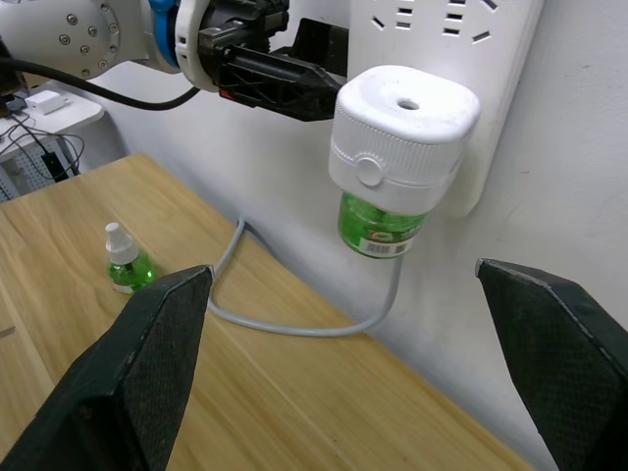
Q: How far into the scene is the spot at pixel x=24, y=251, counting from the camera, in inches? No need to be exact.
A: 18
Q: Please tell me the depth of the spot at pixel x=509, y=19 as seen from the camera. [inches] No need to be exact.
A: 6
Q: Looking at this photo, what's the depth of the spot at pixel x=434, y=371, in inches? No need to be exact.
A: 14
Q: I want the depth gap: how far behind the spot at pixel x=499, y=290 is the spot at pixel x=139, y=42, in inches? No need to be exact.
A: 5
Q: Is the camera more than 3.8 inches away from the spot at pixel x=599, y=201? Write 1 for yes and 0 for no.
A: 1
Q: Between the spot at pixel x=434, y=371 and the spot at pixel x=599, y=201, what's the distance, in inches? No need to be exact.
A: 9
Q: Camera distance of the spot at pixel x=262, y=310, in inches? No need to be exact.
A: 15
